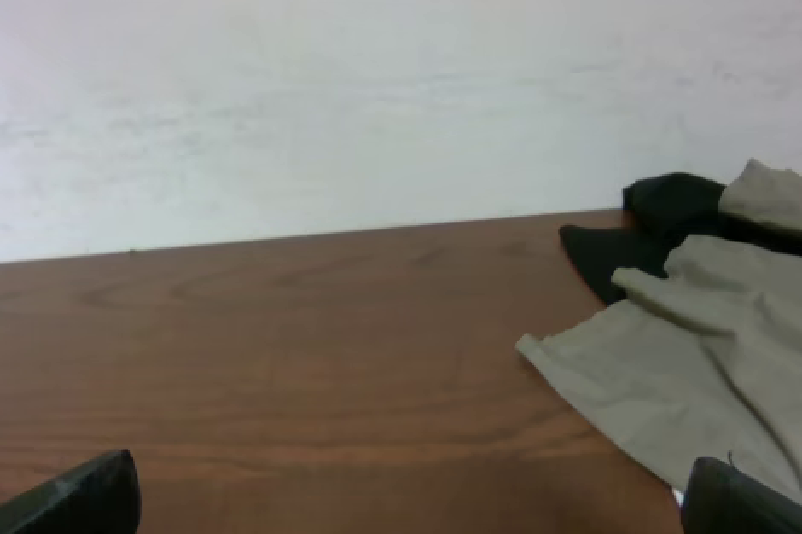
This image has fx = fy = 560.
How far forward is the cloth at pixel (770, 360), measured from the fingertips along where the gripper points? about 0.188 m
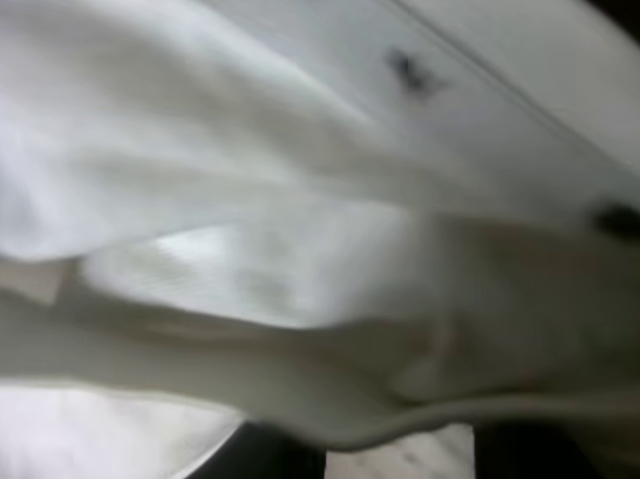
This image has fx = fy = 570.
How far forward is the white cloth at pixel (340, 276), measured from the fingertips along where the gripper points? about 0.019 m
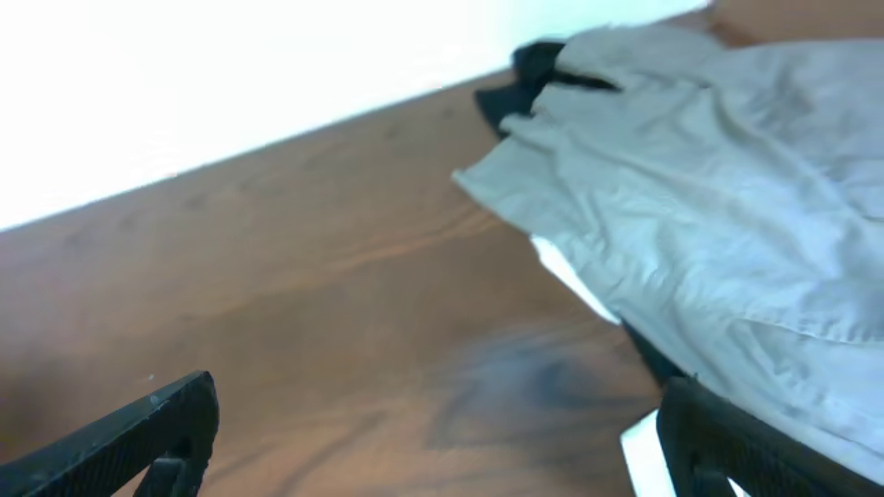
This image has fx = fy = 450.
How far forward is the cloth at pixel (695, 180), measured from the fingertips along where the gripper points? about 0.330 m
